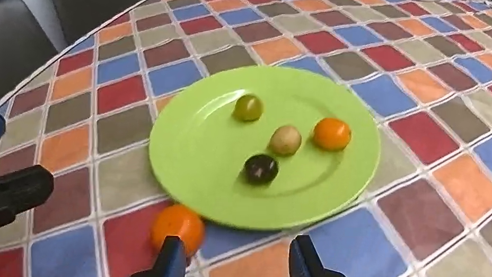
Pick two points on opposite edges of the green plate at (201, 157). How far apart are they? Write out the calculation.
Real size: about 21.9 cm
Opposite edges: (148, 141), (380, 154)
Size in the image = sqrt((380 - 148)^2 + (154 - 141)^2) = 232 px
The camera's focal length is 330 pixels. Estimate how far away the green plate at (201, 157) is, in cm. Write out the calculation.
Depth = focal length * real size / size in the image = 330 * 21.9 / 232 = 31.2 cm
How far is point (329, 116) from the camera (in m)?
0.34
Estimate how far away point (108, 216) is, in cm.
27.5
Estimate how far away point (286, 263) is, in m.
0.24
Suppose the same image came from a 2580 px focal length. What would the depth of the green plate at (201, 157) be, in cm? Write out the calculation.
Depth = focal length * real size / size in the image = 2580 * 21.9 / 232 = 243.5 cm
